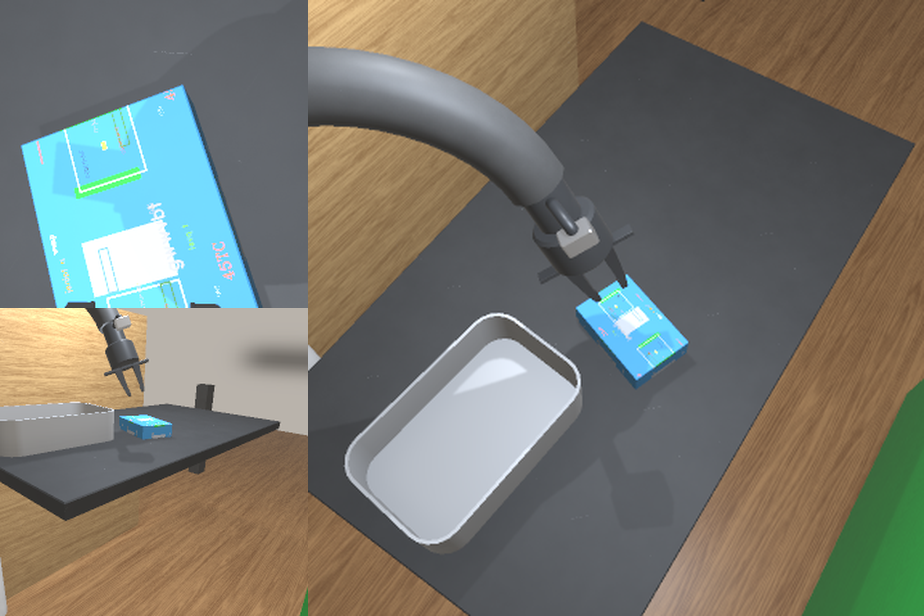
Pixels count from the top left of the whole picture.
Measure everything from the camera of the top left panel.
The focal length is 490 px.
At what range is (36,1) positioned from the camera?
0.315m

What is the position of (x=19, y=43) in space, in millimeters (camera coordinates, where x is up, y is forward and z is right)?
(73, 312, -88)

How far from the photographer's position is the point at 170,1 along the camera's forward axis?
0.961 ft

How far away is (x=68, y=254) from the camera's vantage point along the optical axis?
0.240m

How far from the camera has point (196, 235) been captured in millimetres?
228

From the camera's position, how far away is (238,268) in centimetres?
22.1

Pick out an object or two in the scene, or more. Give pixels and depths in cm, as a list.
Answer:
- box (140,220): 23.5 cm

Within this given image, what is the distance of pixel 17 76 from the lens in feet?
1.010

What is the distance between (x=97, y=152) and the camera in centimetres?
24.6

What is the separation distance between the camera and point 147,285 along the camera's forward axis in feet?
0.749
